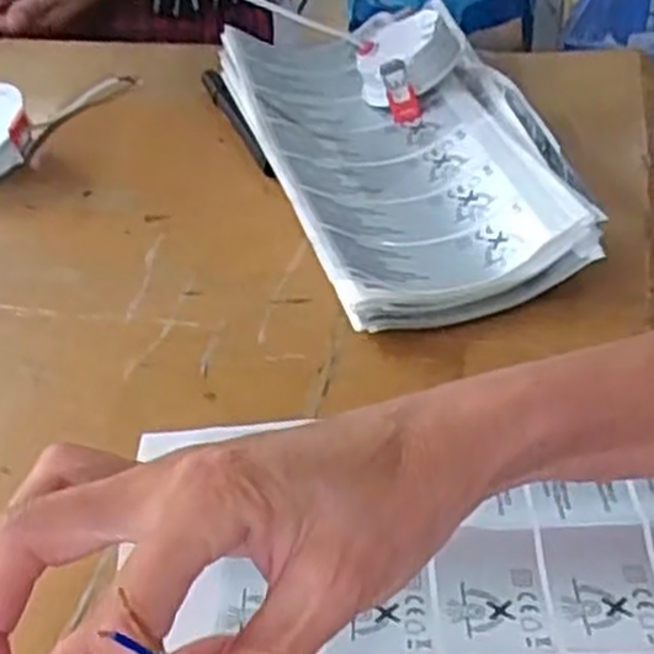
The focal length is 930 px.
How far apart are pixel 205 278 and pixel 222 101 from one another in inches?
7.78

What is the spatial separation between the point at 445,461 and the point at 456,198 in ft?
0.975

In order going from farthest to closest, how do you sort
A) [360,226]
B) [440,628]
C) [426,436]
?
[360,226]
[440,628]
[426,436]

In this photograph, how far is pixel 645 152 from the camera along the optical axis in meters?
0.587

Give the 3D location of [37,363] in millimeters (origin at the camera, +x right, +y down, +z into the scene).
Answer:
(-150, 19, 476)

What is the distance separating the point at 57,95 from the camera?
0.721m

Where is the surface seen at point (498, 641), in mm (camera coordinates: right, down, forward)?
(62, 113, 336)

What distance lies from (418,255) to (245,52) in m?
0.236

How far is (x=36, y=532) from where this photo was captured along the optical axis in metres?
0.238

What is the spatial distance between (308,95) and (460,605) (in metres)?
0.381

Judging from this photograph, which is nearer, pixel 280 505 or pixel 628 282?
pixel 280 505

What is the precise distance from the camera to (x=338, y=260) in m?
0.459

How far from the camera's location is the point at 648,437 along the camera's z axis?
295mm

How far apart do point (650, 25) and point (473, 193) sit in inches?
75.16

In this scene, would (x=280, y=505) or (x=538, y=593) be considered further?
(x=538, y=593)

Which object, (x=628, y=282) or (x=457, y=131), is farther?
(x=457, y=131)

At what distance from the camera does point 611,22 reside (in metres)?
2.139

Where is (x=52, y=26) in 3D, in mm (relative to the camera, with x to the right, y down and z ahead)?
(-243, -266, 828)

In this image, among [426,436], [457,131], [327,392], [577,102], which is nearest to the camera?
[426,436]

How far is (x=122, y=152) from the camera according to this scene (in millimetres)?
637

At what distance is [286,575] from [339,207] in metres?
0.308

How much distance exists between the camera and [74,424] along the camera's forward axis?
440mm

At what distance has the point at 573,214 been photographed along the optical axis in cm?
47.6
